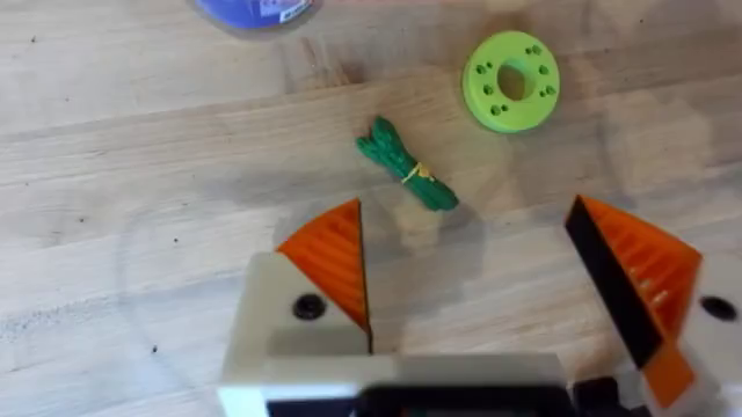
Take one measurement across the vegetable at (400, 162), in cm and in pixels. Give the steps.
Real size ≈ 10.1 cm
Opposite edges: (368, 130), (449, 210)
Apparent size = √((449 - 368)² + (210 - 130)²) = 114 px
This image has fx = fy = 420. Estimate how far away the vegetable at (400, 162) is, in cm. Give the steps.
Distance = focal length × real size / apparent size = 420 × 10.1 / 114 = 37.2 cm
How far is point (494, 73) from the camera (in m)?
0.389
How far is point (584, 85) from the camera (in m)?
0.432
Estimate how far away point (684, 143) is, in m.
0.446
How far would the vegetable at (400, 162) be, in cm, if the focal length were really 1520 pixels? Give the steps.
Distance = focal length × real size / apparent size = 1520 × 10.1 / 114 = 134.7 cm
